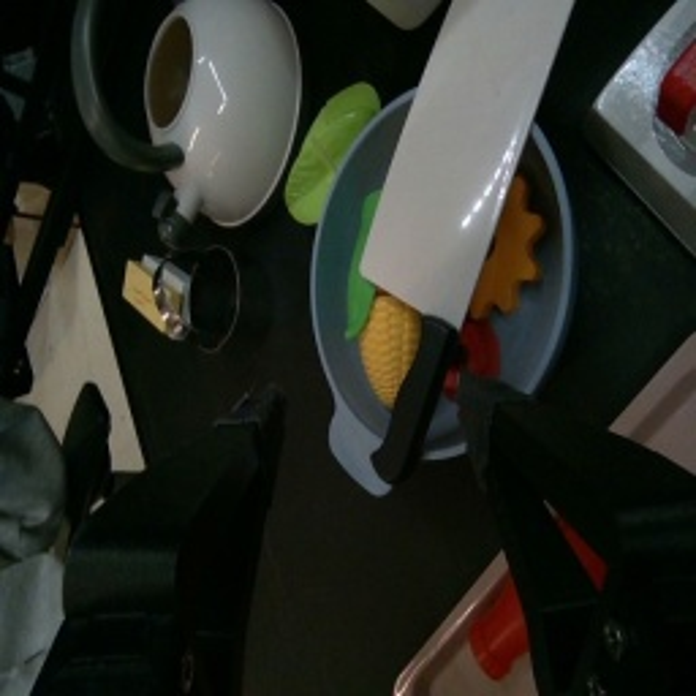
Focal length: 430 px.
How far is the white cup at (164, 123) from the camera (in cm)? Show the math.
True span: about 12.0 cm
Edge pixels: (85, 123), (297, 123)
Apparent span = 297 - 85 = 212 px
Distance from the camera = focal length * true span / apparent span = 430 * 12.0 / 212 = 24.3 cm
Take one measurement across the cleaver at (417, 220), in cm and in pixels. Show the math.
True span: about 5.0 cm
Edge pixels: (378, 207), (489, 244)
Apparent span = sqrt((489 - 378)^2 + (244 - 207)^2) = 117 px
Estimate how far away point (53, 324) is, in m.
2.24
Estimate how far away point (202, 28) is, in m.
0.25
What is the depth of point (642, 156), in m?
0.16
